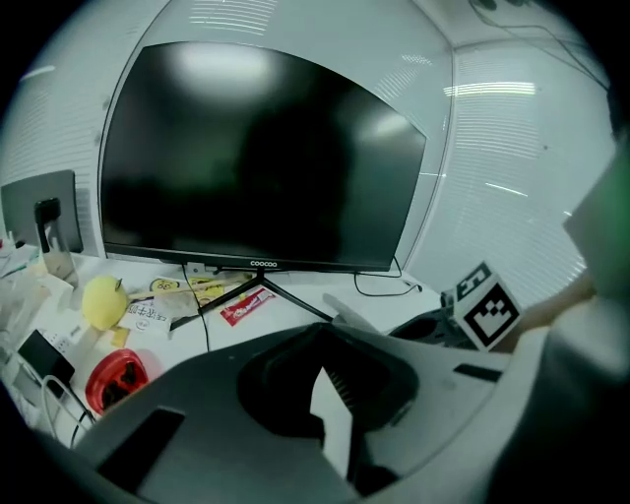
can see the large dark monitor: Yes
